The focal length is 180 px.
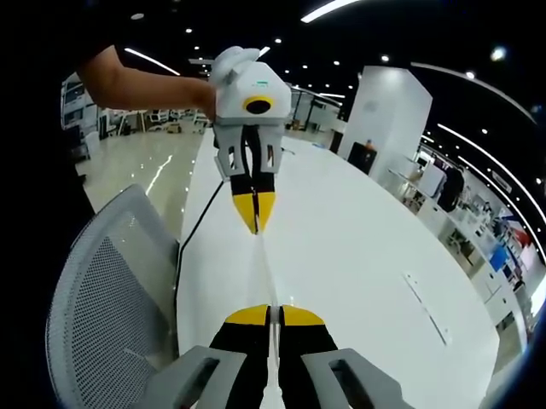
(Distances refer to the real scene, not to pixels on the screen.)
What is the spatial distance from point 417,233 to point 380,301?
572 mm

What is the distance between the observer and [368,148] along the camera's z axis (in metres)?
2.25

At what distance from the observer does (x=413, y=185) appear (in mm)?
1807

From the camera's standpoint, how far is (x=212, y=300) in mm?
276

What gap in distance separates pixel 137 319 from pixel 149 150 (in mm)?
4194

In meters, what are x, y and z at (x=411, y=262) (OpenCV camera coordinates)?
(0.480, 0.146, 0.481)

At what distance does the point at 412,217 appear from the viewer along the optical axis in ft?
2.67

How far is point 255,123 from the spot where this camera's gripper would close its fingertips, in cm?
16.5

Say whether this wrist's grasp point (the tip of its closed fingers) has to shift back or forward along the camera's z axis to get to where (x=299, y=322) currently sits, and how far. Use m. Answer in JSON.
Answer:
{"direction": "back", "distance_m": 0.045}

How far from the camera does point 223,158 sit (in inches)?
7.01

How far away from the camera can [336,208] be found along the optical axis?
0.65 meters

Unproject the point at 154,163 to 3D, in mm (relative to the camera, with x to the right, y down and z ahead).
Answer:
(-2130, -1025, 2633)

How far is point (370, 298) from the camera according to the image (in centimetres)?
34.1

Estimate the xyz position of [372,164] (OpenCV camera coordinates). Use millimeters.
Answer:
(1490, -844, 2335)

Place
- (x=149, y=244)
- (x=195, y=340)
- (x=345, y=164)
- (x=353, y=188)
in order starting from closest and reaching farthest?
(x=195, y=340), (x=149, y=244), (x=353, y=188), (x=345, y=164)

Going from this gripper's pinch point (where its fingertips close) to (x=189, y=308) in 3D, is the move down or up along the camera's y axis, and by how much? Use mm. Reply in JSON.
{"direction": "down", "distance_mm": 91}

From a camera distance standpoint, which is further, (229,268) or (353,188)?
(353,188)

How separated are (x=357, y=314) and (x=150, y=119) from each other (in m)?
6.05

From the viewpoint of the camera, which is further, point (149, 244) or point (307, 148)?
point (307, 148)

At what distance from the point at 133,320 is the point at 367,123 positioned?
3.26 meters

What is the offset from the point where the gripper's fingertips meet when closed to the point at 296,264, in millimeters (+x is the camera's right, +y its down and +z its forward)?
(40, 43, 259)

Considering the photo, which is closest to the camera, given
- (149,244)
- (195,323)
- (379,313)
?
(195,323)

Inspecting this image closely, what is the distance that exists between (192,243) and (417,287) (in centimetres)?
62.9

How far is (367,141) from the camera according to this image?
238.1 centimetres

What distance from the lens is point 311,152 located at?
1347mm

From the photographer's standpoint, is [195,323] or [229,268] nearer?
[195,323]

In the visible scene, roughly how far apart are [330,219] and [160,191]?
2238mm
